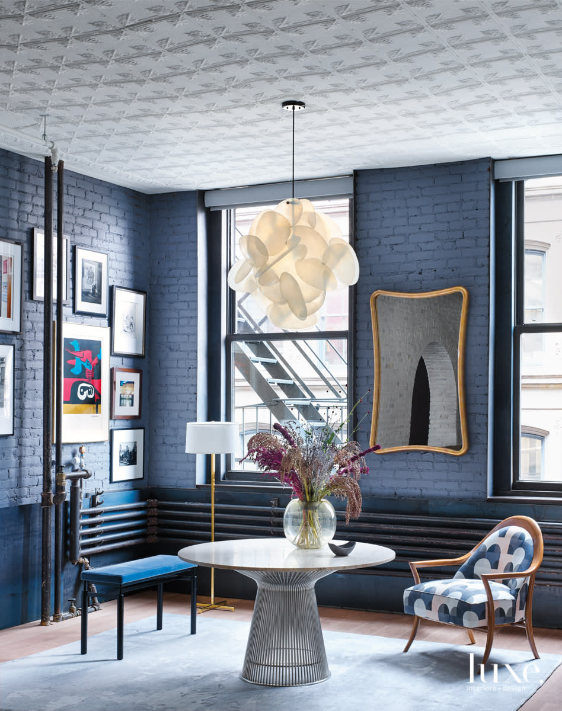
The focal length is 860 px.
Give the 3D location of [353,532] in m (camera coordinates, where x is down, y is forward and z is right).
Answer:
(1.36, 6.59, 0.55)

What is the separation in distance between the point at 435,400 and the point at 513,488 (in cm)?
86

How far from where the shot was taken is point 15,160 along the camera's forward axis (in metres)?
6.18

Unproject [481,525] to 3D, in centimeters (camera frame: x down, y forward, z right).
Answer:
(122, 616, 144)

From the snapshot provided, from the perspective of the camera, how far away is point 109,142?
6047mm

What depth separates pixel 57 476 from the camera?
6.23 metres

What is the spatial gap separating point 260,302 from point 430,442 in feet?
7.44

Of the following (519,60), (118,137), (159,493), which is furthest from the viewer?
(159,493)

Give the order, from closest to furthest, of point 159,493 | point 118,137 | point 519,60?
1. point 519,60
2. point 118,137
3. point 159,493

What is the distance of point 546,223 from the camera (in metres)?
6.42

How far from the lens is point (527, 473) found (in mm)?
6371

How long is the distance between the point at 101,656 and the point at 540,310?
3.91 m

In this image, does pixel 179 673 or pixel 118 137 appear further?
pixel 118 137

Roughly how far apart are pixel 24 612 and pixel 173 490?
1.68 m

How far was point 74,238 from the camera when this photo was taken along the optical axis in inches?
265

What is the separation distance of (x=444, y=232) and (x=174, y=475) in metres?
3.05

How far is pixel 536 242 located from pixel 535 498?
190cm

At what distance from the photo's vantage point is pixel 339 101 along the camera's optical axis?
5180 mm

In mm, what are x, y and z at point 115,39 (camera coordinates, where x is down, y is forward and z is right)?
(-1570, 4270, -823)

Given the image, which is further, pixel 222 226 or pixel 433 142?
pixel 222 226

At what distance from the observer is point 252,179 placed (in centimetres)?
712

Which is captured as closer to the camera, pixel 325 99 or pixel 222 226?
pixel 325 99

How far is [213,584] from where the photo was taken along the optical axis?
6992 mm
